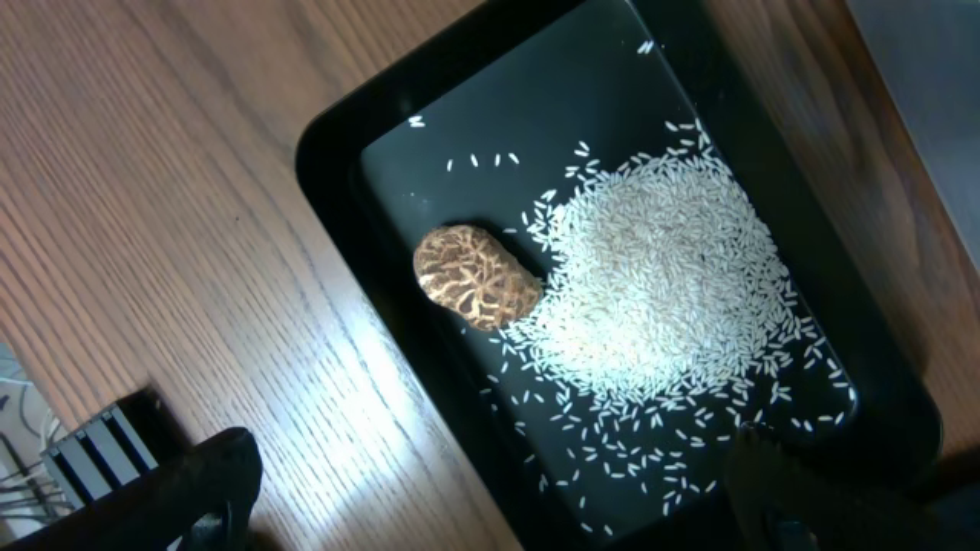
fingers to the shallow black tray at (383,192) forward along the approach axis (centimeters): 18
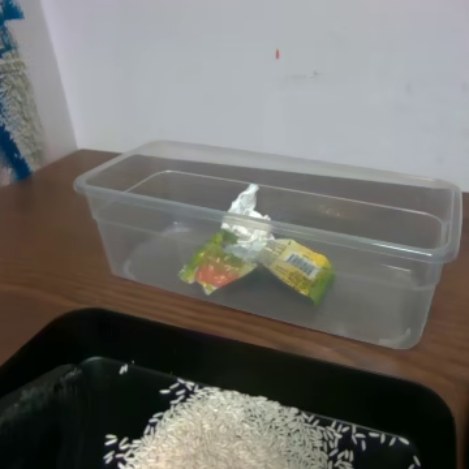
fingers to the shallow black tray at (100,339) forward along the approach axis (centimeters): 17
